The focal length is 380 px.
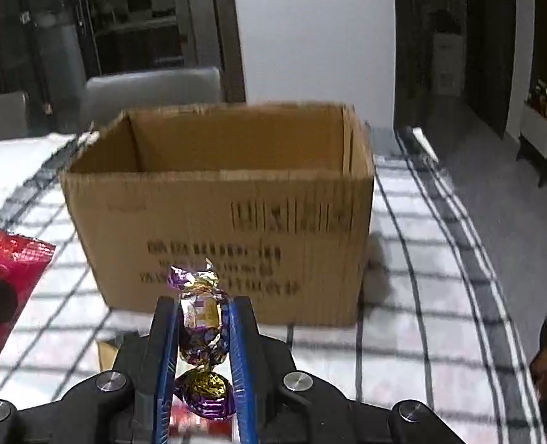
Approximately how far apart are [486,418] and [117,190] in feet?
1.099

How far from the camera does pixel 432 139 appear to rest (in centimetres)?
244.5

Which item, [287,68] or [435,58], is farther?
[435,58]

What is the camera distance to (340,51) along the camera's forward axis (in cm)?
133.2

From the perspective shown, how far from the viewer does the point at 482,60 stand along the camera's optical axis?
8.768ft

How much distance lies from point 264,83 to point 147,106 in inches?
29.66

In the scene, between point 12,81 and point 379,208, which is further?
point 12,81

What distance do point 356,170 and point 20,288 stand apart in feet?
0.850

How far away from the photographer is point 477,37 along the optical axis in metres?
2.679

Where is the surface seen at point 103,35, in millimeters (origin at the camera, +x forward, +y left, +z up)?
(3104, 1568, 1798)

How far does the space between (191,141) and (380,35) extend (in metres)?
1.183

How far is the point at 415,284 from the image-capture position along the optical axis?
36.8cm

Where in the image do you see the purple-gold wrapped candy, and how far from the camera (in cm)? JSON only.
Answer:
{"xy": [200, 324], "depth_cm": 11.4}

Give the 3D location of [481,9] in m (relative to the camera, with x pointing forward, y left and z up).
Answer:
(2.477, -1.812, 1.678)

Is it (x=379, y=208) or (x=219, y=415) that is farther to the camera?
(x=379, y=208)

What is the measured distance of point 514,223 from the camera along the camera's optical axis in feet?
5.406

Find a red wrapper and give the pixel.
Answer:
[200,424]

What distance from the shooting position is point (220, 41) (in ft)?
4.588

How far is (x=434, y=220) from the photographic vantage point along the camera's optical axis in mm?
455
